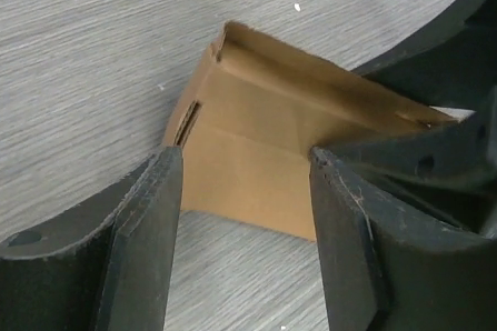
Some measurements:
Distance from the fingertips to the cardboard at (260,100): 5 cm.
